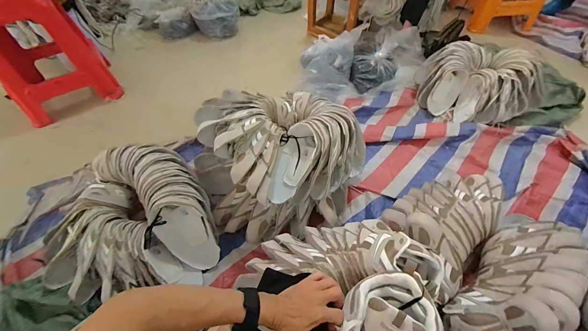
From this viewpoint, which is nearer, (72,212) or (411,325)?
(411,325)

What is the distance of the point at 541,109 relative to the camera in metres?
1.09

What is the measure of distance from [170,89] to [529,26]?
6.771 feet

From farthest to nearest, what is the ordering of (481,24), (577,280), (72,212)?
(481,24) > (72,212) > (577,280)

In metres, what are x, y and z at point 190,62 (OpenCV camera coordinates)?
(-0.580, -0.577, 1.515)

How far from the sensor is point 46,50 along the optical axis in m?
1.26

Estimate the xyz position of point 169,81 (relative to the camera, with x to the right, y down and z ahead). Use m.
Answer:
(-0.693, -0.466, 1.504)

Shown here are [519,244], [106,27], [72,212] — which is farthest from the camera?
[106,27]

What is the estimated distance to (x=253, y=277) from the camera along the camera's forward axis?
689 millimetres

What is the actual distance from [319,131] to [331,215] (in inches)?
10.49

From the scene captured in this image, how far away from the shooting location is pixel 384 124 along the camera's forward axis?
115.8cm

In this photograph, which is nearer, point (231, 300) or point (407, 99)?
point (231, 300)

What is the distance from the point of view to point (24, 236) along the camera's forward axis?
884 millimetres

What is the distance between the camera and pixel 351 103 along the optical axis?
4.003 feet

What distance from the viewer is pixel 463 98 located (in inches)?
46.15

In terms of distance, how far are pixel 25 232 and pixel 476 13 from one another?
7.391 ft

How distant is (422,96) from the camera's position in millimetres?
1196

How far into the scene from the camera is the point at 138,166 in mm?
838

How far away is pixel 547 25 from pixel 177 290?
219.0cm

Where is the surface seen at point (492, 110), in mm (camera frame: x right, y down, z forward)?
(796, -219, 1081)

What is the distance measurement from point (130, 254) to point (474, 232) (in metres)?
0.95

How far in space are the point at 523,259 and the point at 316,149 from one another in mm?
586
